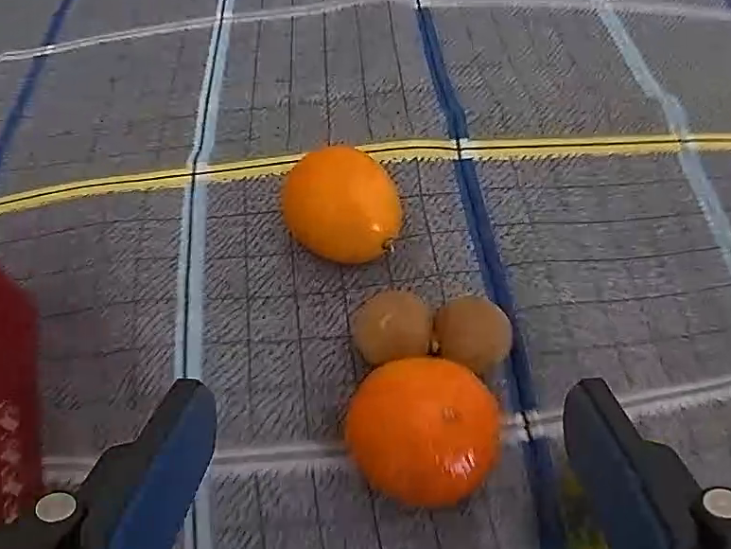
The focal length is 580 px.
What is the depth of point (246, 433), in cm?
16.4
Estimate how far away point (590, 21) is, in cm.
28.4
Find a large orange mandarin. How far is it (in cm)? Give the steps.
Location: (425, 422)
Opposite edges: (345, 432), (498, 432)
Size in pixels = 498 − 345 = 153 px
Actual size ≈ 3.9 cm
Distance = focal length × actual size ÷ size in pixels = 580 × 3.9 ÷ 153 = 14.8 cm
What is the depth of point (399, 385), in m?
0.144
